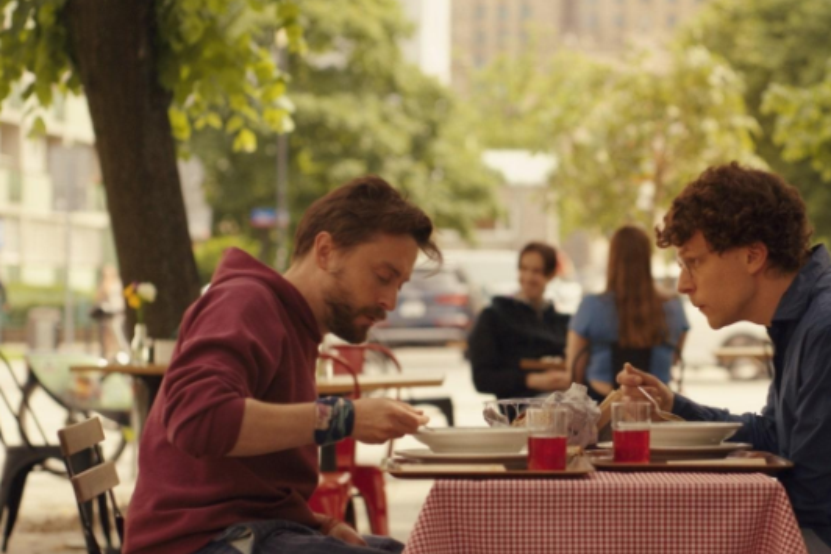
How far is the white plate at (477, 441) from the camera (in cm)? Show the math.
Edge pixels: (416, 439), (527, 439)
True span ~ 26.3 cm
Span in the image = 527 - 416 = 111 px
Focal length ~ 1610 px
Depth = focal length * true span / span in the image = 1610 * 26.3 / 111 = 381.5 cm
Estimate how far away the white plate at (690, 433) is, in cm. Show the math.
Edge pixels: (650, 428), (741, 427)
True span ~ 23.2 cm
Span in the image = sqrt((741 - 650)**2 + (428 - 427)**2) = 91 px
Depth = focal length * true span / span in the image = 1610 * 23.2 / 91 = 410.5 cm
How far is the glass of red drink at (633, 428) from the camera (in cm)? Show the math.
Edge pixels: (631, 400), (631, 464)
True span ~ 15.4 cm
Span in the image = 464 - 400 = 64 px
Depth = focal length * true span / span in the image = 1610 * 15.4 / 64 = 387.4 cm
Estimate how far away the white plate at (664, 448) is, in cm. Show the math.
Edge pixels: (595, 446), (752, 446)
True span ~ 39.4 cm
Span in the image = 752 - 595 = 157 px
Depth = focal length * true span / span in the image = 1610 * 39.4 / 157 = 404.0 cm
